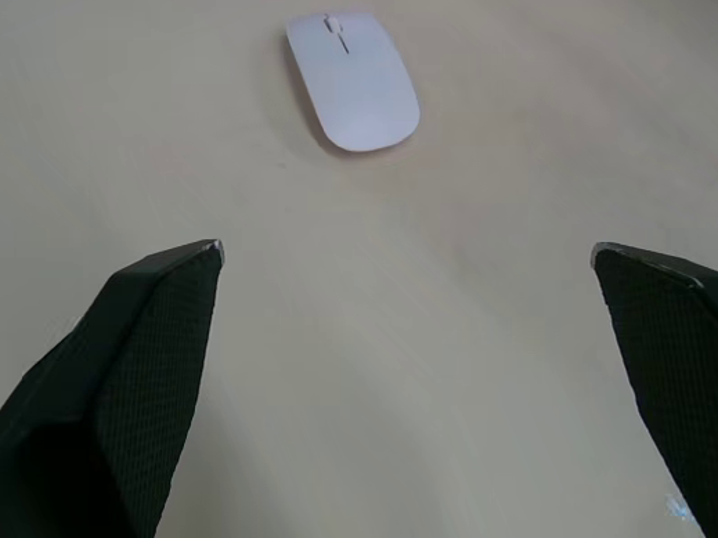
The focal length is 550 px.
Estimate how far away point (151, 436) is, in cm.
6.8
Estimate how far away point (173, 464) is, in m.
0.075
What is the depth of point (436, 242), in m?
0.244
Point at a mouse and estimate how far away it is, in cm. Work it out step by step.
Pixel: (352, 68)
Edge pixels: (310, 95), (402, 60)
Span in pixels = √((402 − 310)² + (95 − 60)²) = 98 px
Real span ≈ 5.7 cm
Depth = focal length × real span / span in pixels = 550 × 5.7 / 98 = 32.0 cm
